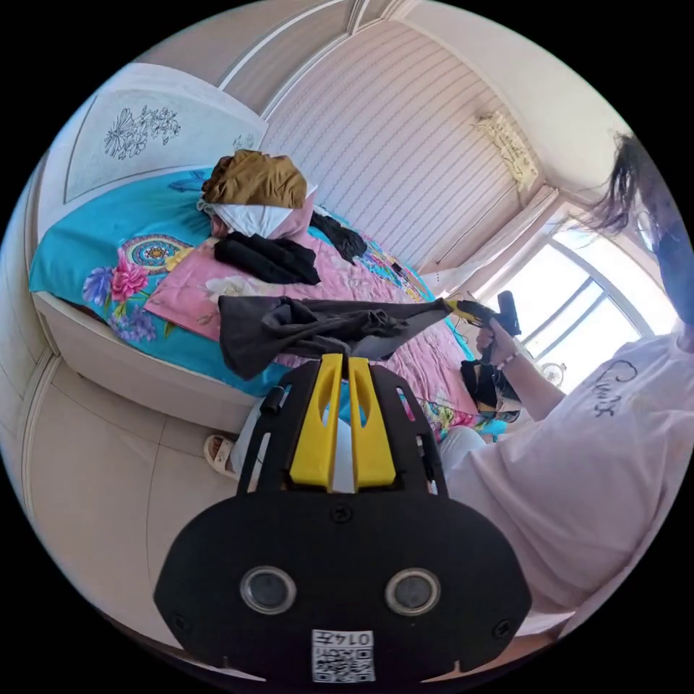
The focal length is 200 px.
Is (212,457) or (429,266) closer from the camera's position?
(212,457)

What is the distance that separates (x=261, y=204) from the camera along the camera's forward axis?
478 mm

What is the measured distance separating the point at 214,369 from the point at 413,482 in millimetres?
402

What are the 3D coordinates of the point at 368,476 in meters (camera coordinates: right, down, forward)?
(0.006, 0.041, 0.060)

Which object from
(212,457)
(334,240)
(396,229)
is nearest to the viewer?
(212,457)

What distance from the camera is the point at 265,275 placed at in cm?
46.5

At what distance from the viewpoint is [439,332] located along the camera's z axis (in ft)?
4.011

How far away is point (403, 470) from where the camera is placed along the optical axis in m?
0.062

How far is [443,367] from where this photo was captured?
0.887 m

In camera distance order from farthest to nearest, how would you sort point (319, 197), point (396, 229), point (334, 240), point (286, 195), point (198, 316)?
point (396, 229) → point (319, 197) → point (334, 240) → point (286, 195) → point (198, 316)

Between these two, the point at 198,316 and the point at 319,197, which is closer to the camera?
the point at 198,316

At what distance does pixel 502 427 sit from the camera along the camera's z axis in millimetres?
1058

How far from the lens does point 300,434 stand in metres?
0.074

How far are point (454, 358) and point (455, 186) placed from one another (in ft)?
6.425

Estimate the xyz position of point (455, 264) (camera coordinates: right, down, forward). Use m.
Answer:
(1.383, -1.182, 2.340)

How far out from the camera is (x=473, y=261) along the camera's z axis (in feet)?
6.961

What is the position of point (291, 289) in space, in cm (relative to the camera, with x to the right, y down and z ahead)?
(-16.1, -17.4, 52.5)

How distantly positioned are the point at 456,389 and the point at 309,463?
0.927 metres

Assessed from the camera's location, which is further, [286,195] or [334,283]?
[334,283]

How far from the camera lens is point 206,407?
0.445m

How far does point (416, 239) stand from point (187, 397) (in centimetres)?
249.3

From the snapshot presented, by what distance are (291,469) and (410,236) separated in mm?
2517

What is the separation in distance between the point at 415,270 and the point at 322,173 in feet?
5.071
